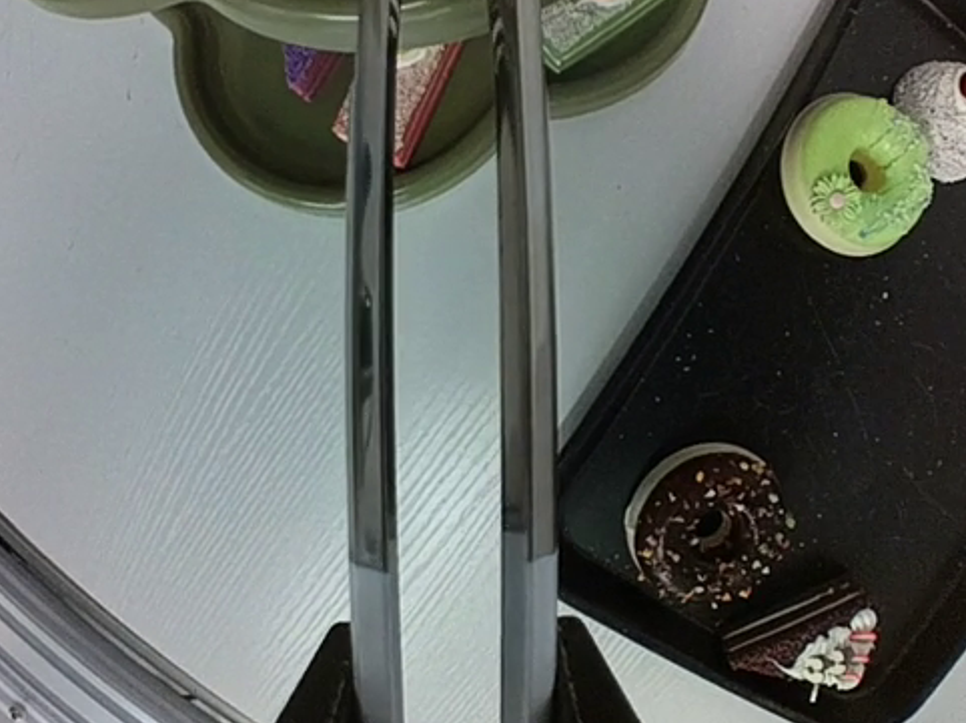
The sideways direction that takes the gripper toward the green doughnut is right.
Direction to move the gripper sideways, away from the black tray at (920, 401): left.
Looking at the image, the green doughnut is positioned relative to the black tray at (920, 401) in this vertical direction: up.
